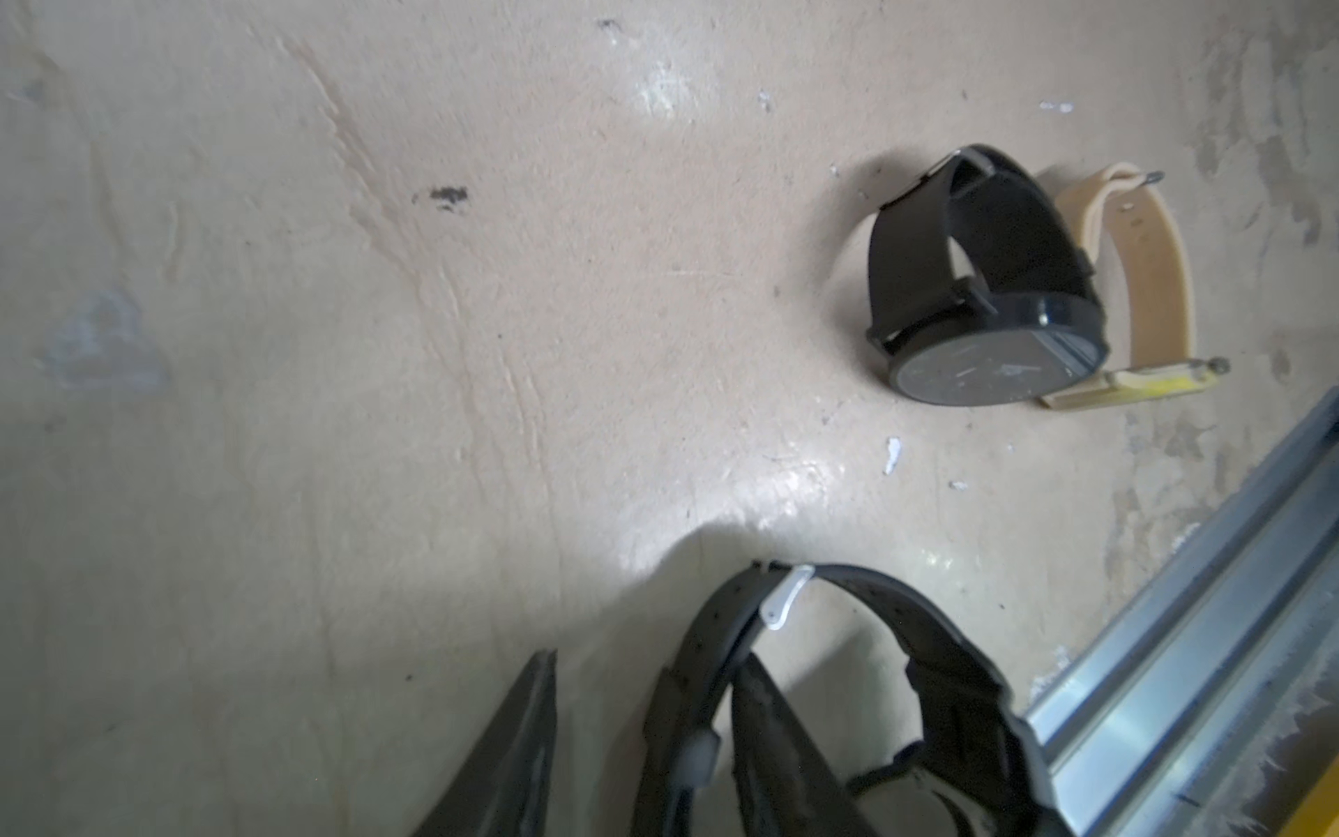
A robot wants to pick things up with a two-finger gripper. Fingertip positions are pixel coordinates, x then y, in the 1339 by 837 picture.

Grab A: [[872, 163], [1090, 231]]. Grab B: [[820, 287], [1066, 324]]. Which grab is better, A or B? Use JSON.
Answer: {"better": "B", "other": "blocked"}

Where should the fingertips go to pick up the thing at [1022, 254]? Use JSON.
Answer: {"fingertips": [[909, 130], [1005, 451]]}

